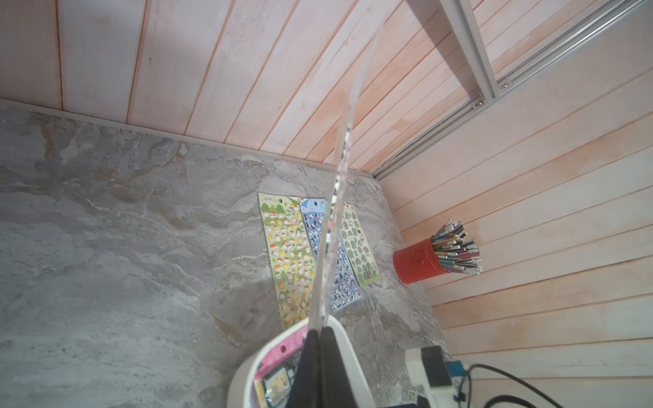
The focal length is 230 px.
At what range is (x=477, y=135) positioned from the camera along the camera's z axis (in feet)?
2.073

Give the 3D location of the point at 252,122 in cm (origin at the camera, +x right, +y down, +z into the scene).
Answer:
(-12.8, -14.7, 42.6)

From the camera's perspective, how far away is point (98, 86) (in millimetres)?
283

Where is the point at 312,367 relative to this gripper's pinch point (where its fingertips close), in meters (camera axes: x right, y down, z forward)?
(-0.003, -0.005, -0.025)

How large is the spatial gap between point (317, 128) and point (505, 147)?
496 millimetres

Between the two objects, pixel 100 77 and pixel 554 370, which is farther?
pixel 554 370

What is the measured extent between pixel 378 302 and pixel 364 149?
0.386m

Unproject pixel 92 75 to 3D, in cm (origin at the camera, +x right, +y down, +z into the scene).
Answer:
(-27.2, -14.7, 27.1)

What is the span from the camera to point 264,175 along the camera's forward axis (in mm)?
441

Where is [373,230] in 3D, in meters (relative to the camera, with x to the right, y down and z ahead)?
(0.140, 0.059, 0.618)

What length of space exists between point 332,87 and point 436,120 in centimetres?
40.4

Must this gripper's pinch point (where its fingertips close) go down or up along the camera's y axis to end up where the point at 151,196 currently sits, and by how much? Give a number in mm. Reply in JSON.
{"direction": "up", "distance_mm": 65}

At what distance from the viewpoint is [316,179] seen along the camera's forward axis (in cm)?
54.6

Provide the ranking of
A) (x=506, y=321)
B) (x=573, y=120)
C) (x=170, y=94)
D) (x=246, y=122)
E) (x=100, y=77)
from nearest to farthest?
(x=100, y=77) < (x=170, y=94) < (x=246, y=122) < (x=573, y=120) < (x=506, y=321)

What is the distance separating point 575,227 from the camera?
514 millimetres

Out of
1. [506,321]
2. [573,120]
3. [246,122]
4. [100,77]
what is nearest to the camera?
[100,77]

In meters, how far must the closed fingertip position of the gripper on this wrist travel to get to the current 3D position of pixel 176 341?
0.242

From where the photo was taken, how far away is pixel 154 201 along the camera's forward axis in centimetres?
29.8

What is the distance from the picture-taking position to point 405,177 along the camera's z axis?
766 millimetres

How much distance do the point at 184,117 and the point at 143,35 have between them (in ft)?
0.380

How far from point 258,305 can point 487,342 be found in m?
0.658

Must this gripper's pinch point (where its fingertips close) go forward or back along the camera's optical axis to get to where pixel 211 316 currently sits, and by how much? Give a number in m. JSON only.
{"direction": "forward", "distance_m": 0.191}

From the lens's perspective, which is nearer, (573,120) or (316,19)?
(316,19)

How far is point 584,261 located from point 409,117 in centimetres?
49.6

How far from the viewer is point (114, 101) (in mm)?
305

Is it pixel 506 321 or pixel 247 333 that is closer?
pixel 247 333

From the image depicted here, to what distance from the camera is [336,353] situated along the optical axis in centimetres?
7.5
